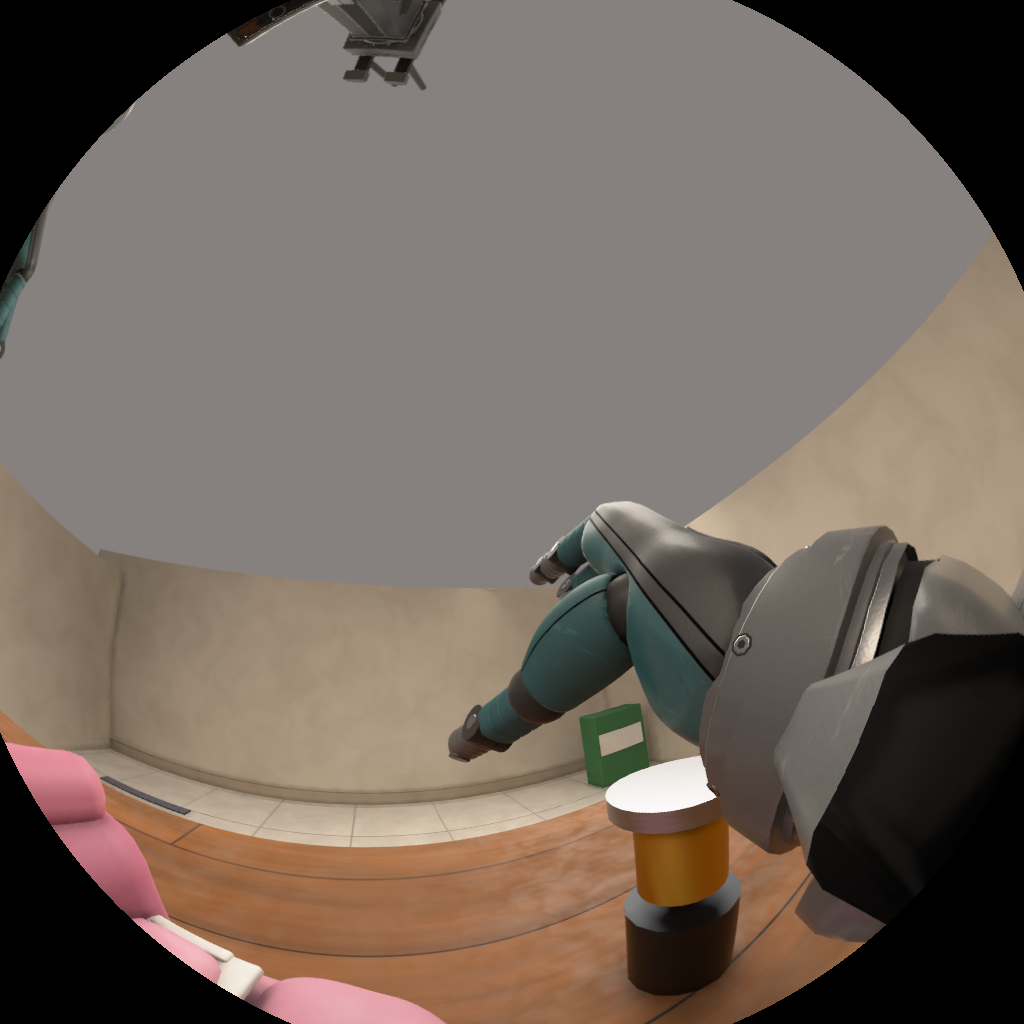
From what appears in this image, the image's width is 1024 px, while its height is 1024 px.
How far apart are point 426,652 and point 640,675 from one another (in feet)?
9.470

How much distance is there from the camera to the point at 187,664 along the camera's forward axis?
1644mm

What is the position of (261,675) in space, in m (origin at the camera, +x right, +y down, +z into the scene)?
(-2.005, 1.309, 1.939)

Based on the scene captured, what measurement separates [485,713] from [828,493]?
2.196 metres

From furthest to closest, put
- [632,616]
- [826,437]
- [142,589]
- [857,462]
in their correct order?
[142,589]
[826,437]
[857,462]
[632,616]

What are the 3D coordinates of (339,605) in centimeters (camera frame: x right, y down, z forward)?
(-145.7, 79.0, 250.9)

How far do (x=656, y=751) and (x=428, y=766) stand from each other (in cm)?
193.3

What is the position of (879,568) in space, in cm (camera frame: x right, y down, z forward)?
(5.4, 0.8, 2.7)

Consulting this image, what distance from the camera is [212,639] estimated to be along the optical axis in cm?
186.4

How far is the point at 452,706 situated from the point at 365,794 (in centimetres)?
108.5

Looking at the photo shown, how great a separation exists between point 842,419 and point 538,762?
3.442m

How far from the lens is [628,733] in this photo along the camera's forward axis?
217.7 centimetres

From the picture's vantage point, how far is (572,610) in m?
0.089

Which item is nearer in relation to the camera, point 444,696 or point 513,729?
point 513,729

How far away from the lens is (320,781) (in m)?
1.704

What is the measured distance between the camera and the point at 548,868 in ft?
0.693

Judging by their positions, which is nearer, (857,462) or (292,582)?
(857,462)

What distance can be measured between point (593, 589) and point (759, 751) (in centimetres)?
6.3

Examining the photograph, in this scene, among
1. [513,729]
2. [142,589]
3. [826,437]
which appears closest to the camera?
[513,729]

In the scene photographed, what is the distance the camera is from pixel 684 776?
4.75 inches

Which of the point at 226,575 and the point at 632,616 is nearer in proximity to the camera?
the point at 632,616

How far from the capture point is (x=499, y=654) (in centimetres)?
283.2

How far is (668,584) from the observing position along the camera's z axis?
6.7 centimetres
